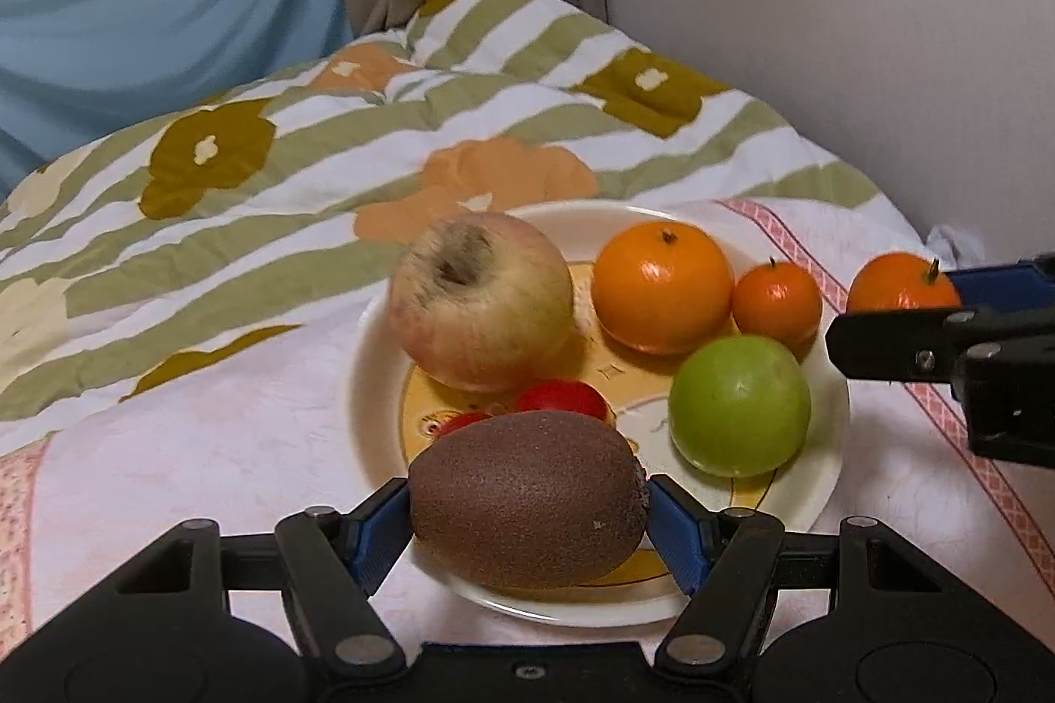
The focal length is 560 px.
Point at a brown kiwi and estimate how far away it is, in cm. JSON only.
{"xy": [521, 498], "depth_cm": 13.1}
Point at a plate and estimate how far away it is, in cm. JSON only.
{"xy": [396, 407], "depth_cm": 23.1}
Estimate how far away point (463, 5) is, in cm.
90.4
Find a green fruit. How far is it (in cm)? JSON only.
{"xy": [738, 397], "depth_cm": 18.0}
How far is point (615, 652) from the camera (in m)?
0.062
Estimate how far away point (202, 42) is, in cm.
100.5
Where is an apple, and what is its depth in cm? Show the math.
Pixel: (479, 308)
Edge pixels: (387, 302), (573, 302)
Span in the image = 573 - 387 = 186 px
Physical span ≈ 7.0 cm
Distance from the camera = focal length × physical span / span in the image = 560 × 7.0 / 186 = 21.1 cm
